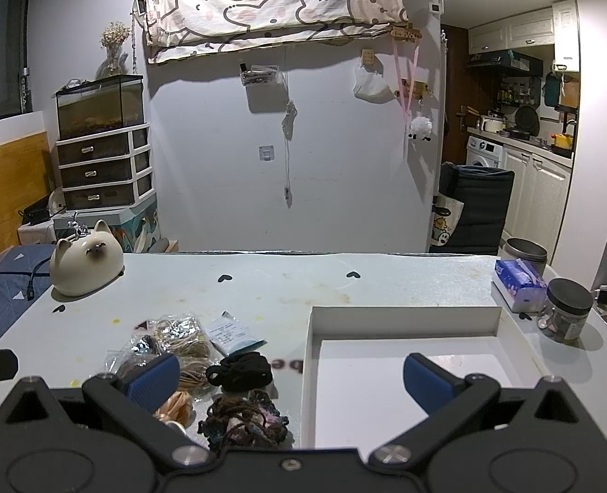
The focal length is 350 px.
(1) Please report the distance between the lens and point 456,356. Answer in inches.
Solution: 18.0
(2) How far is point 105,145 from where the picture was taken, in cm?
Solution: 104.0
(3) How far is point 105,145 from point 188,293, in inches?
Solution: 30.6
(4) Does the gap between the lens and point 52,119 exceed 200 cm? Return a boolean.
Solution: False
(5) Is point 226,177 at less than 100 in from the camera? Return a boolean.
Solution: True
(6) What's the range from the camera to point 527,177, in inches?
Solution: 81.2
